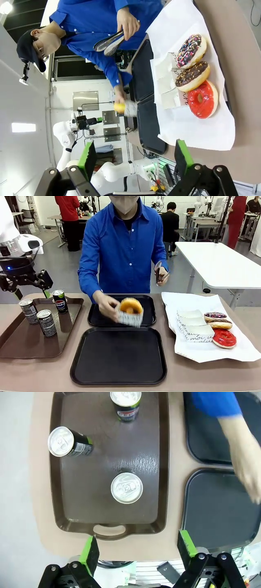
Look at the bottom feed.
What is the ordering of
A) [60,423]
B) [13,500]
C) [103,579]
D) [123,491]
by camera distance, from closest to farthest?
[123,491] < [60,423] < [13,500] < [103,579]

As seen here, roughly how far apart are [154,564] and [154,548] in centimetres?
24.9

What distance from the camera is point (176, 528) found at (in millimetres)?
388

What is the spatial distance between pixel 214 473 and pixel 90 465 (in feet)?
1.070

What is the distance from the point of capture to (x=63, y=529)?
36.2cm

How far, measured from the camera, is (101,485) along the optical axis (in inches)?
14.05

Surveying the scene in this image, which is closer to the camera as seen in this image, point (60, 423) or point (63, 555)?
point (60, 423)

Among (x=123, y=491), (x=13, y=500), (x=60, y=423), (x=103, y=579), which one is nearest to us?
(x=123, y=491)

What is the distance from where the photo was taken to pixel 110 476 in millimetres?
352

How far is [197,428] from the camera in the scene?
328mm

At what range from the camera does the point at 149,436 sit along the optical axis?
0.332 metres

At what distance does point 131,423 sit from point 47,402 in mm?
245

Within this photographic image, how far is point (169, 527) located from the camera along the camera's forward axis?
0.386 meters

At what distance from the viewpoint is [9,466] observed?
13.64 inches

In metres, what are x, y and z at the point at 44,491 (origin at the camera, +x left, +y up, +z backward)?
(0.237, 0.001, -0.362)

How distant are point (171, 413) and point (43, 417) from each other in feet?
1.110

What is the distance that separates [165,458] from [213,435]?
157mm

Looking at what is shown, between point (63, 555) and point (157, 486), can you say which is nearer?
point (157, 486)

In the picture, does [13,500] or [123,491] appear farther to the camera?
[13,500]

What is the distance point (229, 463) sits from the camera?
347mm

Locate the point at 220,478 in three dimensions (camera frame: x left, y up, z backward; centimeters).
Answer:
(-25.1, 3.8, -35.6)

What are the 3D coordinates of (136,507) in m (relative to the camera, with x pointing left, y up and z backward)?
(-0.014, -0.040, -0.370)

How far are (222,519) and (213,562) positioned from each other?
360 millimetres
